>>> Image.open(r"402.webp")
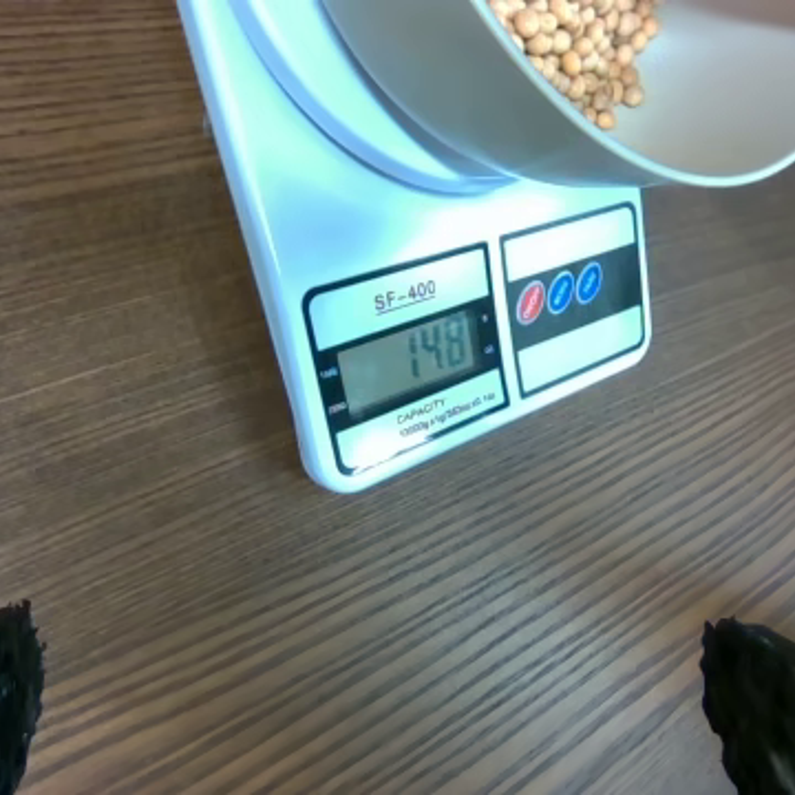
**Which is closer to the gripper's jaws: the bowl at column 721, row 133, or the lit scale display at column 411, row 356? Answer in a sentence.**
It's the lit scale display.

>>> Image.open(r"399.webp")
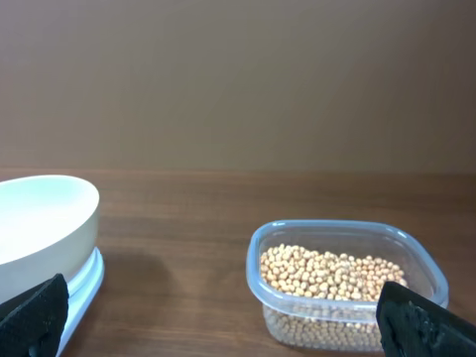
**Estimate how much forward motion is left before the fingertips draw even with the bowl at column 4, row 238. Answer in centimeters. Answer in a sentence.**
That'd be 22.5 centimeters.

